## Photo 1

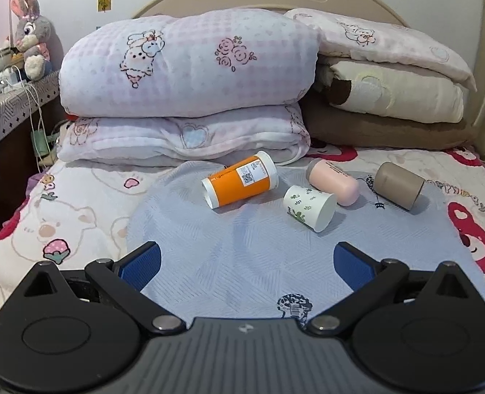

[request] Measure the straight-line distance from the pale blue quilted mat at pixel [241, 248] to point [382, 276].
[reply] The pale blue quilted mat at pixel [241, 248] and point [382, 276] are 36.6 cm apart.
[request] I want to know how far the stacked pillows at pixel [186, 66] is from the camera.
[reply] In this image, the depth of the stacked pillows at pixel [186, 66] is roughly 50.6 cm.
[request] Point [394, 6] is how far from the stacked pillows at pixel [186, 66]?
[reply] The stacked pillows at pixel [186, 66] and point [394, 6] are 98.2 cm apart.
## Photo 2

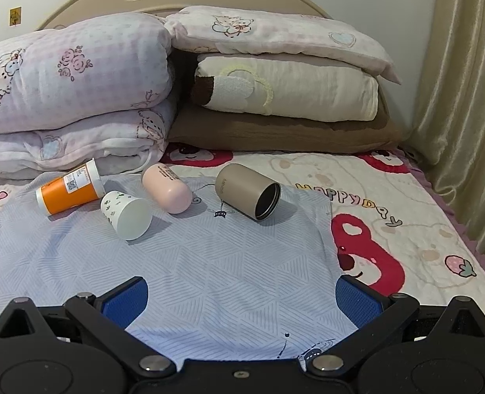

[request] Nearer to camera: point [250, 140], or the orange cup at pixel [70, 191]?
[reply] Weighing point [250, 140] against the orange cup at pixel [70, 191] for camera distance, the nearer is the orange cup at pixel [70, 191].
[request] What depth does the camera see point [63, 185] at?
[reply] From where the picture was taken, point [63, 185] is about 47.0 cm away.
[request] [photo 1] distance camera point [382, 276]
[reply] The distance from the camera to point [382, 276] is 8.3 cm.
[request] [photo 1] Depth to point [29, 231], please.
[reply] Along the camera's viewing axis, point [29, 231] is 45.1 cm out.
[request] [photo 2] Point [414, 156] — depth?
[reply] The range from the camera to point [414, 156] is 117.8 cm.
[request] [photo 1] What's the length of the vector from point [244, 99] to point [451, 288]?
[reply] Measured in 3D, the distance from point [244, 99] to point [451, 288] is 55.3 cm.
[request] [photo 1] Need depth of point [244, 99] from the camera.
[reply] The distance from the camera to point [244, 99] is 56.3 cm.
